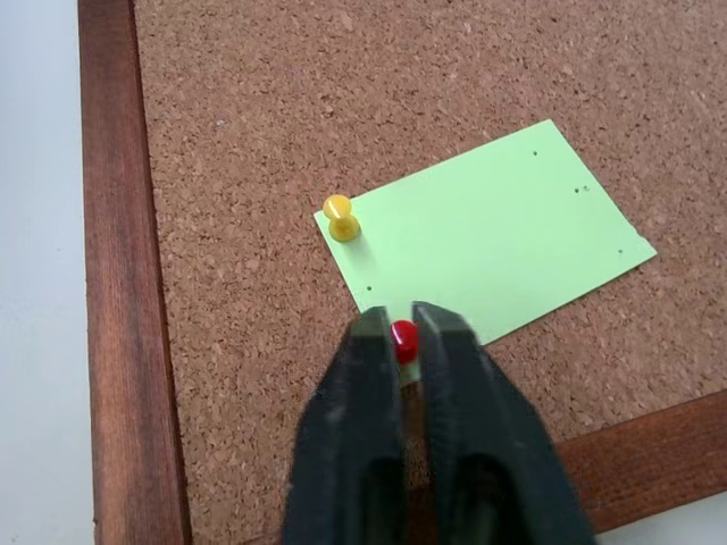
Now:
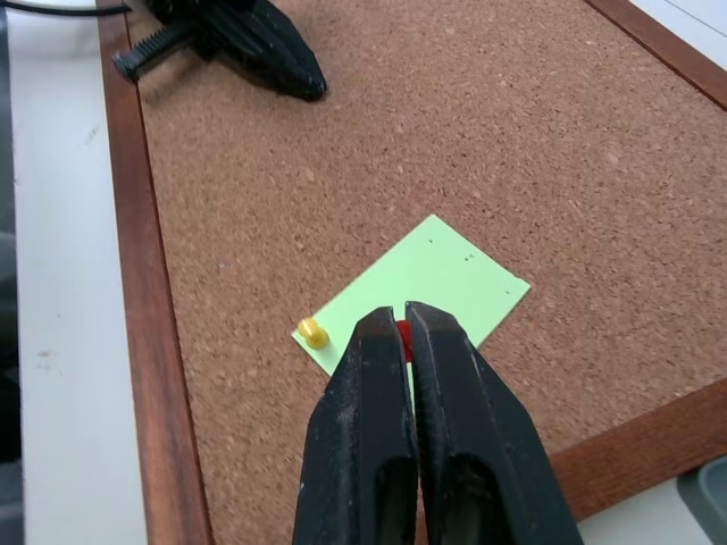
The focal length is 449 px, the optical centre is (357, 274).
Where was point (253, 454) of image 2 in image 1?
[247, 371]
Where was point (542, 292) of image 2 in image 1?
[648, 202]
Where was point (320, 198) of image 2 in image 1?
[359, 52]
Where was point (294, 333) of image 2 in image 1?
[316, 214]
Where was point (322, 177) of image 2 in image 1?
[362, 27]
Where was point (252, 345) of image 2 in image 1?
[255, 229]
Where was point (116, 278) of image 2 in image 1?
[75, 125]
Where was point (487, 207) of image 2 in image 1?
[581, 88]
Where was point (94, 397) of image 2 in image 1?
[34, 275]
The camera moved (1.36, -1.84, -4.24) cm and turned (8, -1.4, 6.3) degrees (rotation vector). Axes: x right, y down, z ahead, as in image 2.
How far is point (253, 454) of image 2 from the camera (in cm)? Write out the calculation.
Match in image 1: (247, 371)
Lens distortion: small
Without the rotation = (247, 371) rotated by (-8, 1.4, -6.3) degrees = (269, 450)
Shift in x = 269 − 253 = 16 px
Pixels from centre = 269 − 357 = -88 px
Depth = (focal length × move right − pixels from centre × move ahead) / shift = (449 × 1.36 − (-88) × (-4.24)) / 16 = (610.64 − 373.12) / 16 = 237.52 / 16 = 14.8 cm
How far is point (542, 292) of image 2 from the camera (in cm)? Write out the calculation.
Match in image 1: (648, 202)
Lens distortion: small
Without the rotation = (648, 202) rotated by (-8, 1.4, -6.3) degrees = (652, 233)
Shift in x = 652 − 542 = 110 px
Pixels from centre = 652 − 357 = 295 px
Depth = (focal length × move right − pixels from centre × move ahead) / shift = (449 × 1.36 − 295 × (-4.24)) / 110 = (610.64 − (-1250.8)) / 110 = 1861.44 / 110 = 16.9 cm
